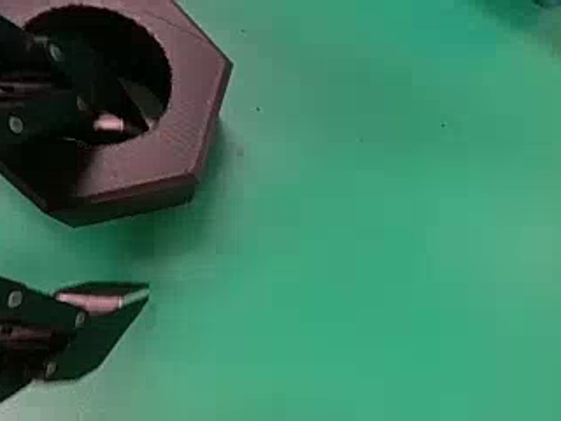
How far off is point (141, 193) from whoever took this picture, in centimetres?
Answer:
13.8 centimetres
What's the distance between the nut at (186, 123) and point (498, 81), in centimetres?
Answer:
23.1 centimetres
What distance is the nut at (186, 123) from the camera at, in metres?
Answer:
0.143 metres
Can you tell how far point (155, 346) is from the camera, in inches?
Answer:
6.8 inches
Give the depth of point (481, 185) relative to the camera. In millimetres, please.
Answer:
239 millimetres
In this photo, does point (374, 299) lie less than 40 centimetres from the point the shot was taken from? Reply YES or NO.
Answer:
YES
